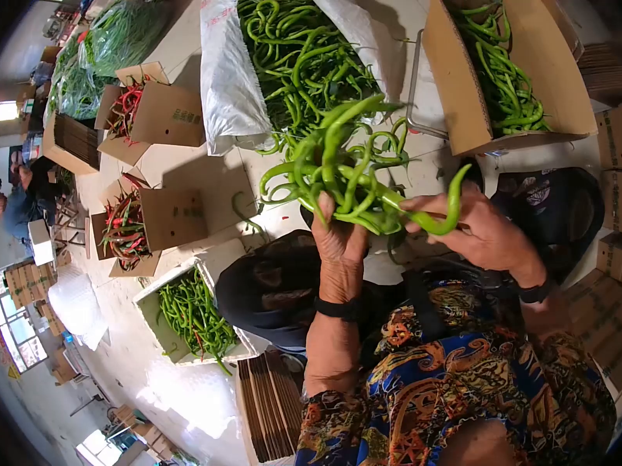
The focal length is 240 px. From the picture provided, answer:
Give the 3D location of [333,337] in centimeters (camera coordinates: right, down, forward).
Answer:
(3.1, 15.0, 32.0)

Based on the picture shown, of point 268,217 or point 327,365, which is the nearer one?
point 327,365

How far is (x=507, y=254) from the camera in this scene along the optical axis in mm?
173

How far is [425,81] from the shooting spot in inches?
19.08

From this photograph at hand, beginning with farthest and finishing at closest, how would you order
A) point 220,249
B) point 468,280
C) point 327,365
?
point 220,249
point 468,280
point 327,365

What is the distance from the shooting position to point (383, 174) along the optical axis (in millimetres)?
677

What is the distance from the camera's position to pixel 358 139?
0.654 metres

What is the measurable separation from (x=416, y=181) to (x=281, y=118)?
46.2 centimetres

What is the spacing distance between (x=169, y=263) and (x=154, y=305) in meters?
0.215

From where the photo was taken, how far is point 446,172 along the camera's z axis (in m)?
0.604

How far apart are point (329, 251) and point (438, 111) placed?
0.492m

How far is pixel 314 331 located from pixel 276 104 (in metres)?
0.640

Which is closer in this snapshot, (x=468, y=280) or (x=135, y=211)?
(x=468, y=280)

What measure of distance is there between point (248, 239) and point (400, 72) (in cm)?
76.2

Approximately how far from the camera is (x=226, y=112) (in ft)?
1.705

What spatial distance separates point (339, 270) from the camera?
32.5 cm

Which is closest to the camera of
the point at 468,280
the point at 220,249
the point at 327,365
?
the point at 327,365

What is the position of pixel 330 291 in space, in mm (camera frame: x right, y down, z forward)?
(27, 83, 330)

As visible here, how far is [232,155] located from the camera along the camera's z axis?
0.778 m

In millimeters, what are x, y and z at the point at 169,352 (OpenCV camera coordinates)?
(-621, 521, 809)

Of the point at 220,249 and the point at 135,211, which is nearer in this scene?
the point at 135,211

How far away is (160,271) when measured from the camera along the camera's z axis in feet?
3.322

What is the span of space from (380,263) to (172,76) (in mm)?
1158
